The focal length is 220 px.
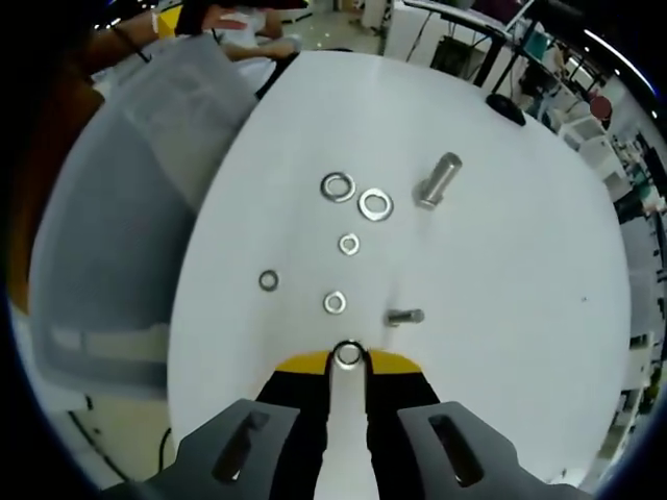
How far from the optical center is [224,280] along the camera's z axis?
184mm

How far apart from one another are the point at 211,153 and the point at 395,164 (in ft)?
0.759

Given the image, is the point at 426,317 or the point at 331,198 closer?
the point at 426,317

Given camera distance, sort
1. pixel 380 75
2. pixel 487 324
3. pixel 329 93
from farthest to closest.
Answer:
pixel 380 75 > pixel 329 93 > pixel 487 324

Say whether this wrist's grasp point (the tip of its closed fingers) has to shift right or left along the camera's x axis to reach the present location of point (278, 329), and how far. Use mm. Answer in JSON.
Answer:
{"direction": "left", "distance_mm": 56}

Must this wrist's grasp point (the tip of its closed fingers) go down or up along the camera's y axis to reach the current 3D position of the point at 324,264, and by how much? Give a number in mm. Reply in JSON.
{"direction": "up", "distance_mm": 54}

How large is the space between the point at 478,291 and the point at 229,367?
24.9cm

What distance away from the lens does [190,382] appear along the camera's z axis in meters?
0.152

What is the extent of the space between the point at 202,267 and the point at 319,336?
13.1cm

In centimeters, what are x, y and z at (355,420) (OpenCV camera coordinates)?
(1.3, 14.4, 15.3)

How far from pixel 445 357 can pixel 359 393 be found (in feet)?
0.278

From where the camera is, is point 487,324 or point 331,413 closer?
point 331,413

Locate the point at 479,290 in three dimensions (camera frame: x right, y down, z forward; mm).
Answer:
(141, 36, 191)

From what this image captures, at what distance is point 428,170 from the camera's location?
0.754 feet

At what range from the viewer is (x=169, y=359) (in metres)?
0.156

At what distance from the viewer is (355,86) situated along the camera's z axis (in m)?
0.280

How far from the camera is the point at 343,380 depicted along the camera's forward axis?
16.4 centimetres

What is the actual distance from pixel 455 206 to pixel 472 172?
0.071 meters

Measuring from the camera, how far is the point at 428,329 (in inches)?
7.05

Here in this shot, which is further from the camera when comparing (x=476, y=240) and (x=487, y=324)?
(x=476, y=240)

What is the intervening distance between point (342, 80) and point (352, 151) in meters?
0.182

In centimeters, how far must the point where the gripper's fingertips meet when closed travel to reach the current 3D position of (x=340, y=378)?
5.7

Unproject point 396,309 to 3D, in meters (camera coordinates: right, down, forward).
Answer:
(0.048, 0.048, 0.183)

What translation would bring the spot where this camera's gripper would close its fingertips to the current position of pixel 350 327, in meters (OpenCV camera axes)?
(0.004, -0.001, 0.052)

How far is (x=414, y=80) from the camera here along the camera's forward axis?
30.1 centimetres

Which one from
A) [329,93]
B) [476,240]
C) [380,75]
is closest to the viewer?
[476,240]

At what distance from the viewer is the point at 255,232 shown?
0.199 metres
